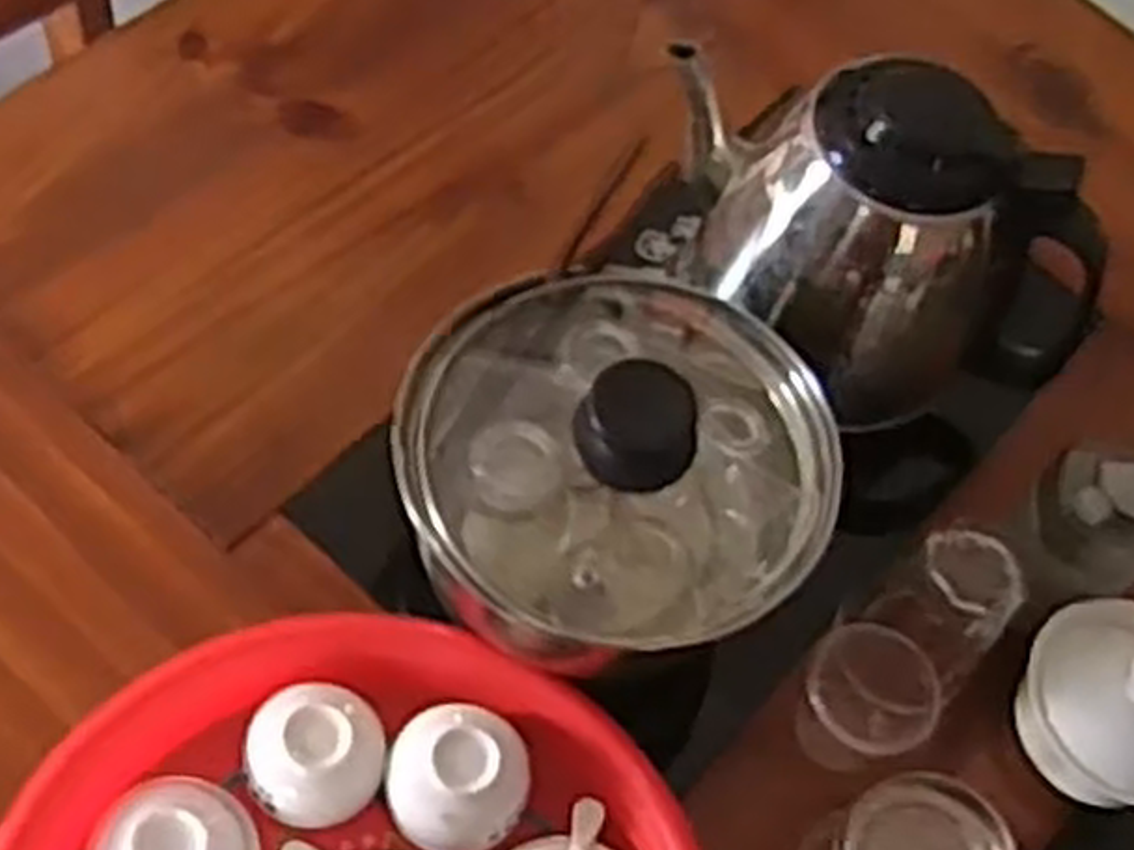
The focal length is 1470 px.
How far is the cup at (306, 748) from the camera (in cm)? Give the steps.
Edge pixels: (315, 682), (315, 833)
True size ≈ 5.6 cm
Size in pixels = 833 - 682 = 151 px
Distance = focal length * true size / size in pixels = 1470 * 5.6 / 151 = 54.5 cm
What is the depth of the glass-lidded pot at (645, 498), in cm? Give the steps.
Edge pixels: (391, 470), (842, 470)
True size ≈ 17.4 cm
Size in pixels = 842 - 391 = 451 px
Distance = focal length * true size / size in pixels = 1470 * 17.4 / 451 = 56.7 cm
